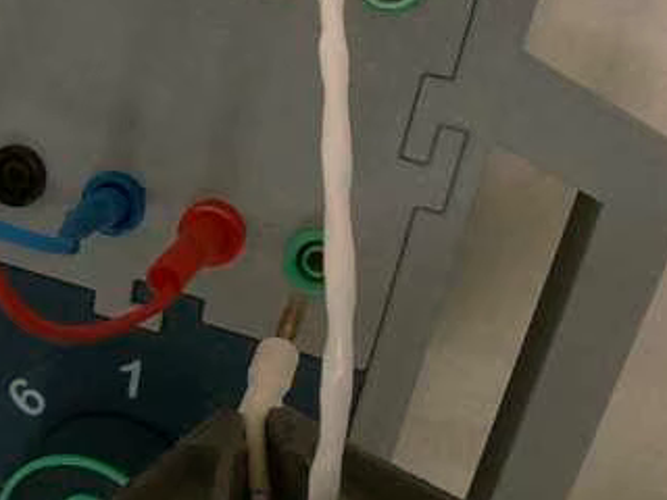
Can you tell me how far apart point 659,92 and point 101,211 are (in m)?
0.155

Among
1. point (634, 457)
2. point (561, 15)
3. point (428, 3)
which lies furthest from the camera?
point (634, 457)

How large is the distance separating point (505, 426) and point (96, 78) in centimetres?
11.4

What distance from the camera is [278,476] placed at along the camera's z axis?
12.3 cm

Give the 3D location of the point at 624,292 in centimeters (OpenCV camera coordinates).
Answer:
(5.4, 0.8, 17.8)

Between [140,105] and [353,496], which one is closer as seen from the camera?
[353,496]

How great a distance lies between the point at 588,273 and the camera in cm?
17.7

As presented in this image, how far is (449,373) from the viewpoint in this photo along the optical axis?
280 millimetres

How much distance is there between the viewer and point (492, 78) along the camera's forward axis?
6.66 inches

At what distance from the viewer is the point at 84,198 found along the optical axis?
0.178 meters

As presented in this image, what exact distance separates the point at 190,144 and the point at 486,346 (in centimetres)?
13.1

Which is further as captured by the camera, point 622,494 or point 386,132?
point 622,494

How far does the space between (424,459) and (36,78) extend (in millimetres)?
175

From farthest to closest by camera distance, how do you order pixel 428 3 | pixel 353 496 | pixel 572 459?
pixel 572 459 → pixel 428 3 → pixel 353 496

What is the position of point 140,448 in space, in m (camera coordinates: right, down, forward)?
(-0.043, 0.045, 0.194)

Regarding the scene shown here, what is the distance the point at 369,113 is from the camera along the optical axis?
174 millimetres

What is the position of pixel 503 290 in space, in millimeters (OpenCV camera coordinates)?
(49, 12, 270)

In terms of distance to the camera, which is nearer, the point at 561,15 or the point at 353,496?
the point at 353,496

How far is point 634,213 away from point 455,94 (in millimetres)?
40

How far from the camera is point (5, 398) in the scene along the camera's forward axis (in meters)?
0.207

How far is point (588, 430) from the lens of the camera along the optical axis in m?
0.187

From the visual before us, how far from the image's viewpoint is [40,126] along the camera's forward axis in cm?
18.5

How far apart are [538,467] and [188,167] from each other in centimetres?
9.6
